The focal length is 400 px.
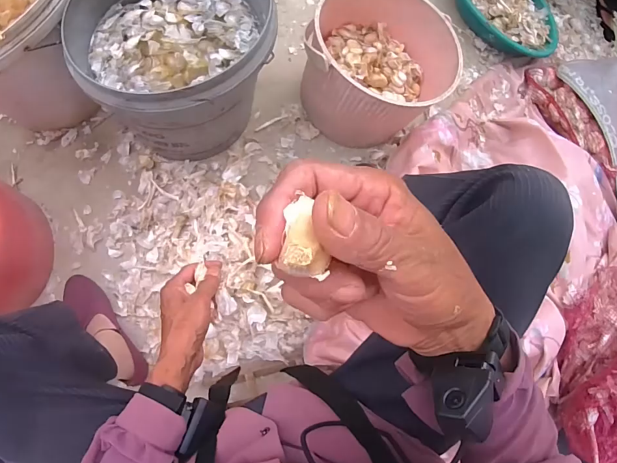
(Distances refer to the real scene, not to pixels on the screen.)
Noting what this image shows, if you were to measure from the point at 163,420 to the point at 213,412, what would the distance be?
0.074 meters

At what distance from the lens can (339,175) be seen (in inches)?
6.91

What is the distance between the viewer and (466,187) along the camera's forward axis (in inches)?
14.35

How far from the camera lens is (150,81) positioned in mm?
516

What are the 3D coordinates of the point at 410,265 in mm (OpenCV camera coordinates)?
(42, 13, 162)

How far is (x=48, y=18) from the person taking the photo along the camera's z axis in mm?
408

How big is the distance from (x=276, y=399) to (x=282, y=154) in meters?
0.501

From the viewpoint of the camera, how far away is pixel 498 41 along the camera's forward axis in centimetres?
85.2

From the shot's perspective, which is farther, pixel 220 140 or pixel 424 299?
pixel 220 140

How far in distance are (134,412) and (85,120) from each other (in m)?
0.624

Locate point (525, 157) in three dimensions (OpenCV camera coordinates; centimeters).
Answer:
(46.4, -15.9, 74.7)

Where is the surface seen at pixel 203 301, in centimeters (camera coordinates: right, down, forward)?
(-10.9, 7.4, 40.7)

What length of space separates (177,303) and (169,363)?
0.068 m

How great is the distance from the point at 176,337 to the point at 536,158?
0.748 metres

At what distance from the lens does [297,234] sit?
15.4 cm

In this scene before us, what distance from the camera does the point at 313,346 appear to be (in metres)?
0.686

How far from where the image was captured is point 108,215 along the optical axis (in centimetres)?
68.7

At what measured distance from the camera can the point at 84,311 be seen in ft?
2.054

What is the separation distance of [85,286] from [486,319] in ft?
2.230
